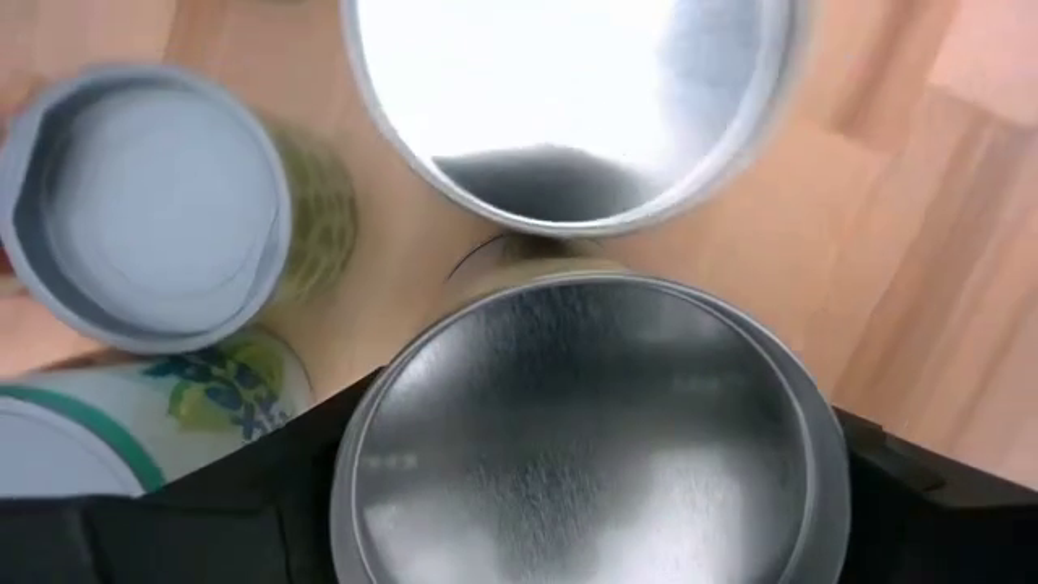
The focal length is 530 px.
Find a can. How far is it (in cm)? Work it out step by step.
Pixel: (179, 213)
Edge pixels: (102, 341), (230, 97)
Size in the image = sqrt((230 - 102)^2 + (341 - 97)^2) = 276 px
Actual size ≈ 6.2 cm
Distance from the camera = focal length * actual size / size in the image = 530 * 6.2 / 276 = 11.9 cm
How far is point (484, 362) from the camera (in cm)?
6.9
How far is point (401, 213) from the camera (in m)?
0.174
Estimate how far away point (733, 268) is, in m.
0.180
